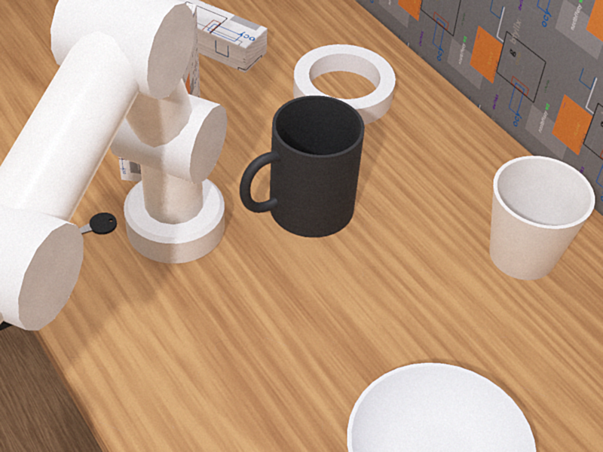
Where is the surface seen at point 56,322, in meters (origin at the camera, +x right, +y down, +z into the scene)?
(-0.207, 0.082, 0.804)

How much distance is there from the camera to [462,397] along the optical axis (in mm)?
755

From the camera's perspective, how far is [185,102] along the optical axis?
2.425 feet

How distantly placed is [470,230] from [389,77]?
20.4 cm

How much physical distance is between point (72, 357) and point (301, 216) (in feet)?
0.771

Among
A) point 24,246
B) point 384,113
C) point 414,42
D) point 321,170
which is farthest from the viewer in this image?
point 414,42

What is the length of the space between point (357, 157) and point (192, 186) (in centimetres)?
14.6

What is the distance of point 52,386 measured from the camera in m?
1.624

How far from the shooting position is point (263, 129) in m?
0.978

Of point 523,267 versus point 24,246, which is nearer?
point 24,246

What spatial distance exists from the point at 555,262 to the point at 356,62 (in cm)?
32.6

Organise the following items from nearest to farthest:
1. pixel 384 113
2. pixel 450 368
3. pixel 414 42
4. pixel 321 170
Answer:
pixel 450 368
pixel 321 170
pixel 384 113
pixel 414 42

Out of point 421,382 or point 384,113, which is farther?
point 384,113

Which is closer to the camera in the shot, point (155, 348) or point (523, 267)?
point (155, 348)

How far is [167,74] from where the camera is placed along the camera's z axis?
662mm

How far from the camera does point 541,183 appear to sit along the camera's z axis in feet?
2.826

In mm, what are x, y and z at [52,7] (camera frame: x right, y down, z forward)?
(-287, -251, 1099)

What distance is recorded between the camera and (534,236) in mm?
804

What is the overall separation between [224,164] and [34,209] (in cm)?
38.6

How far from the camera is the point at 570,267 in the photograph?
87.4cm

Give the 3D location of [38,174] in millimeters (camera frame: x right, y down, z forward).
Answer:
(-159, -31, 576)

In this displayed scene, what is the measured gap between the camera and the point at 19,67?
1025 millimetres

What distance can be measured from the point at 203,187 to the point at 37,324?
1.061 ft
